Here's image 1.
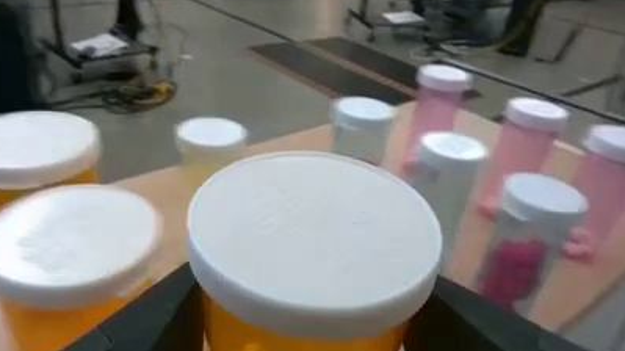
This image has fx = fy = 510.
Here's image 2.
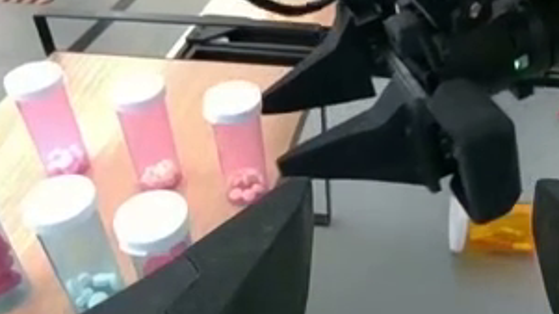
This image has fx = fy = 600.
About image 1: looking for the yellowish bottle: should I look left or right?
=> left
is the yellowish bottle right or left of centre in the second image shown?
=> right
